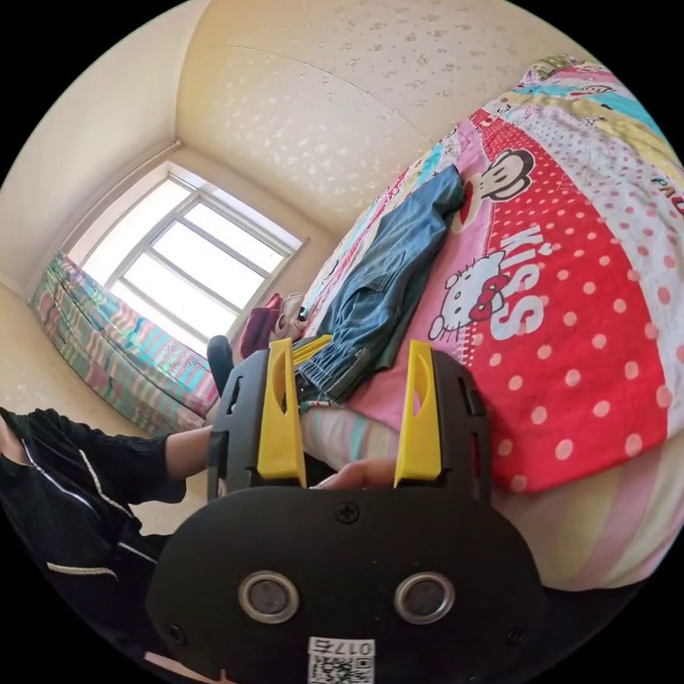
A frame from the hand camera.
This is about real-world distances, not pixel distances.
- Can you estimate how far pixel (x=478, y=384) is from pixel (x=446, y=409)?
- 1.3 inches
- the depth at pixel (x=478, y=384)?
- 3.6 inches
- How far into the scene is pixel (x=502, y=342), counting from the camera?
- 3.6 inches
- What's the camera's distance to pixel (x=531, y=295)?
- 3.4 inches
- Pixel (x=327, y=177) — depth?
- 54.4 inches
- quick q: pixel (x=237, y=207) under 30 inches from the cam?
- no
